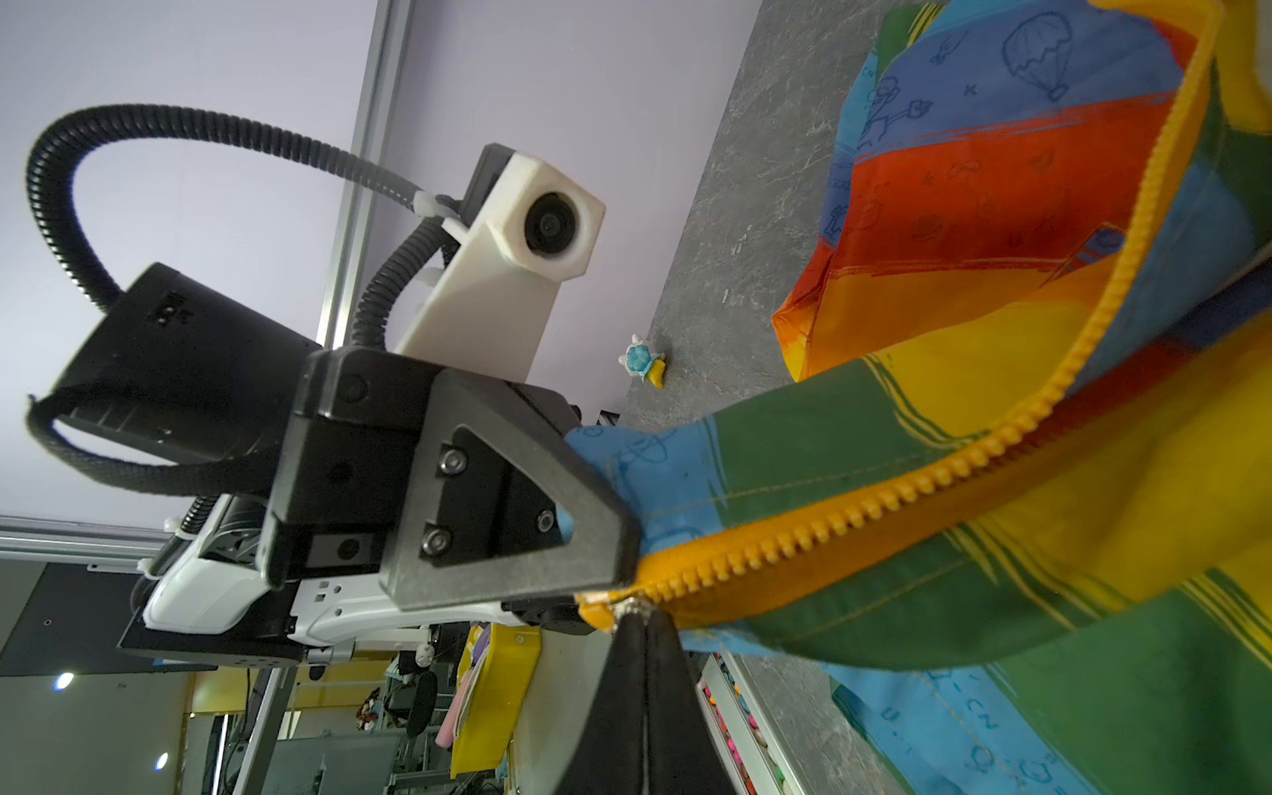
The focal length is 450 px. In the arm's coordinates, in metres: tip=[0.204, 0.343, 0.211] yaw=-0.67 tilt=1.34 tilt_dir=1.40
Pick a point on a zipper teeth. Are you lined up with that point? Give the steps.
Zipper teeth: at (686, 583)
Spot straight below the gripper: (700, 641)
Offset right in the picture ≈ 0.012 m (as if seen from straight overhead; perspective puts the point's pixel left of the landing spot)
Offset up in the picture ≈ 0.009 m
Picture right, in the arm's axes = (cos(yaw), sin(yaw)) = (cos(-0.67), sin(-0.67)) = (0.784, -0.621)
Picture up, in the arm's axes = (-sin(yaw), cos(yaw)) = (0.621, 0.784)
Move = offset right × picture right + offset up × picture up = 0.012 × (0.784, -0.621) + 0.009 × (0.621, 0.784) = (0.015, 0.000) m
New position = tip + move = (0.204, 0.343) + (0.015, 0.000) = (0.219, 0.343) m
Distance to move = √(0.015² + 0.000²) = 0.015 m
Lined up (within 0.02 m)? 0.015 < 0.02, so yes
